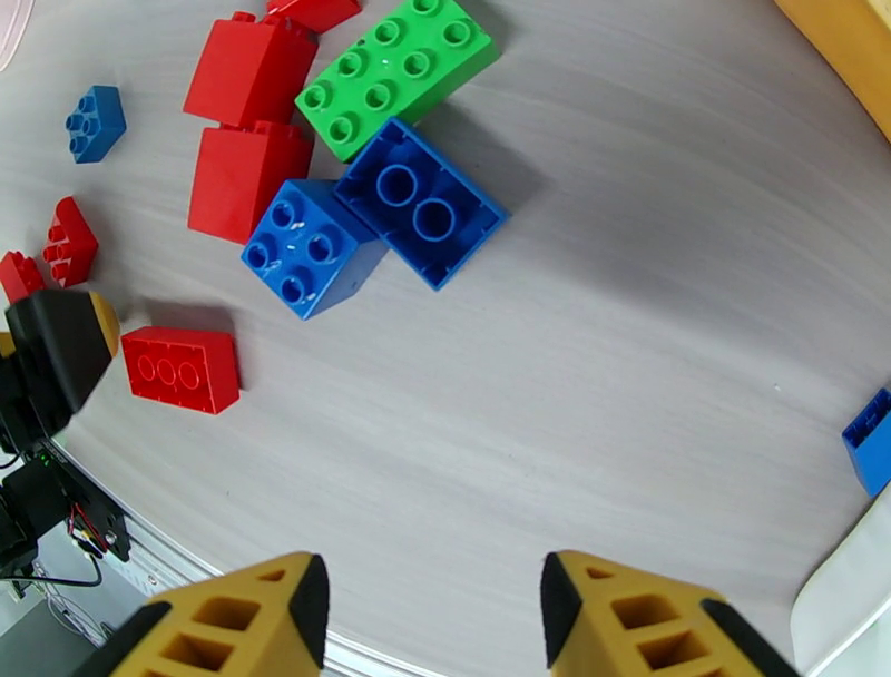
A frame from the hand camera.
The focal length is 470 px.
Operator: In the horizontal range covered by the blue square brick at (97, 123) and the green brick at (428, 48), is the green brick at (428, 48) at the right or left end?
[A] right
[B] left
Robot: A
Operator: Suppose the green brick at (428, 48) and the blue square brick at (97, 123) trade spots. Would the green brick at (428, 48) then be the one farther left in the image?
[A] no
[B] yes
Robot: B
